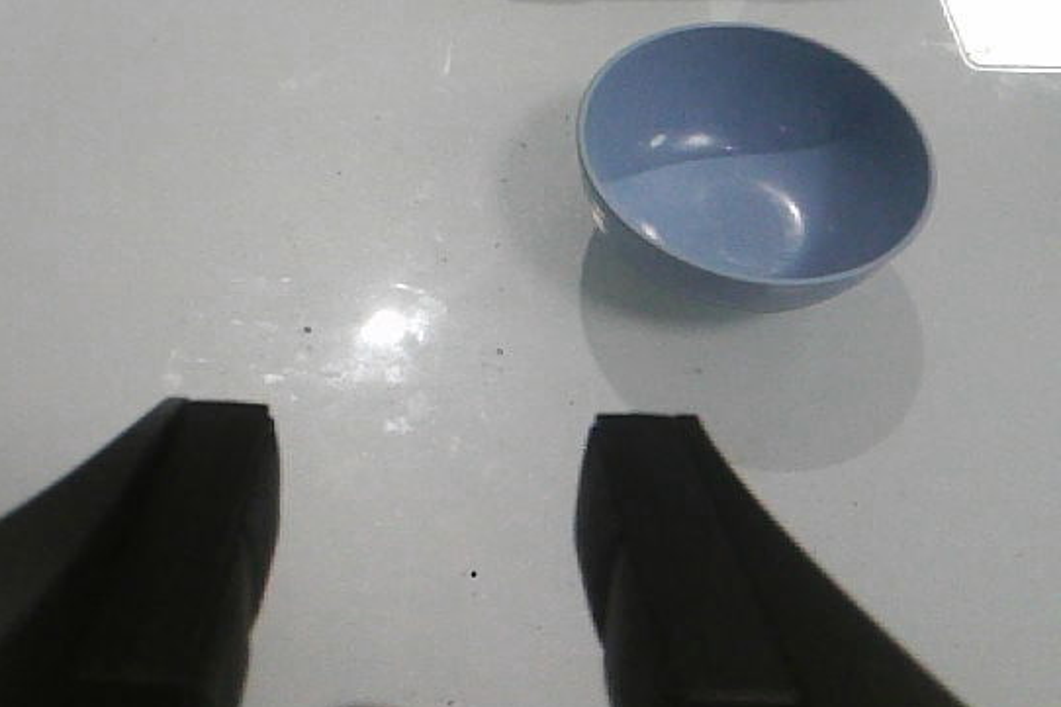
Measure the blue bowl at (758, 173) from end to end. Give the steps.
Actual span ≈ 13.1 cm
Edge pixels: (578, 133), (929, 203)
Span in pixels = √((929 − 578)² + (203 − 133)²) = 358 px
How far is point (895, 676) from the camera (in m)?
0.074
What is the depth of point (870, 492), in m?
0.351
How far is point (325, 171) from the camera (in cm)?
43.8
